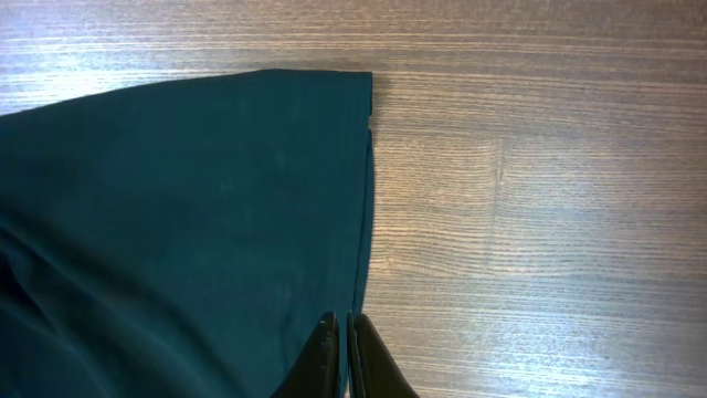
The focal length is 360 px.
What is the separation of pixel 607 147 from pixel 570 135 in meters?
0.028

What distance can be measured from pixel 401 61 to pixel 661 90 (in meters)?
0.181

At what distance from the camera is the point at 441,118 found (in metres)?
0.254

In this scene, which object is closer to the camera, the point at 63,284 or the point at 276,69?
the point at 276,69

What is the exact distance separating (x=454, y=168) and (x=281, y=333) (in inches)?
7.03

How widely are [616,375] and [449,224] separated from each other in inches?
7.05

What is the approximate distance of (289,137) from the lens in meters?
0.252

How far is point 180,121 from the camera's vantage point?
0.831ft

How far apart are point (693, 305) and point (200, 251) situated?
0.371 metres

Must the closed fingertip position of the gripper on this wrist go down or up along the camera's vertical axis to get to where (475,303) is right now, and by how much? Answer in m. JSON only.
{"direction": "down", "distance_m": 0.045}

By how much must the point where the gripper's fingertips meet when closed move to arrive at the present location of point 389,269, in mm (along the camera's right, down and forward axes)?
(30, 19, 175)

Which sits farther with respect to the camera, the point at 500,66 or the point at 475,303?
the point at 475,303

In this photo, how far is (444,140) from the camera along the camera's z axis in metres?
0.256

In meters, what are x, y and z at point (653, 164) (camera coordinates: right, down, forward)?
(0.217, -0.024, 0.253)

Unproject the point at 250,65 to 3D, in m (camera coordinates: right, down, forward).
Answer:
(-0.071, -0.094, 0.253)

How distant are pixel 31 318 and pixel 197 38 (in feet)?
0.828

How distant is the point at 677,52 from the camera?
0.242 metres

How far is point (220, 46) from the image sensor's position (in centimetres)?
25.2

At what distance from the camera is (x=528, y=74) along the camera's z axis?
247 millimetres

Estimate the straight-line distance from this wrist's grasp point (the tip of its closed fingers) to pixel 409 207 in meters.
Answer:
0.176

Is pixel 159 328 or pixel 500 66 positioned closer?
pixel 500 66

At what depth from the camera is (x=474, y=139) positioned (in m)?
0.255

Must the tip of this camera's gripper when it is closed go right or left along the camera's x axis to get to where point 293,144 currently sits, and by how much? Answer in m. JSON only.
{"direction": "left", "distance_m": 0.040}

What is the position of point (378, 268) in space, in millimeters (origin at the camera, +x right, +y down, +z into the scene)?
(21, 53, 270)

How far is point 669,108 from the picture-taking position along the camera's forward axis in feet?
0.812
